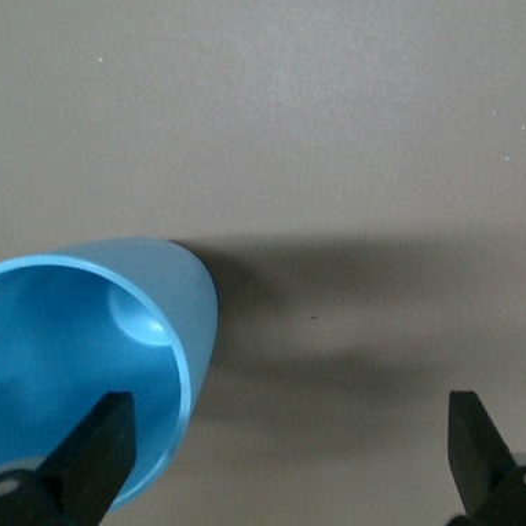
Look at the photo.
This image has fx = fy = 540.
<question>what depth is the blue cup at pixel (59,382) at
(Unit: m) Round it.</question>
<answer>0.21 metres.</answer>
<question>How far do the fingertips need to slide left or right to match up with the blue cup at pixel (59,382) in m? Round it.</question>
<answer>0.09 metres to the left.</answer>
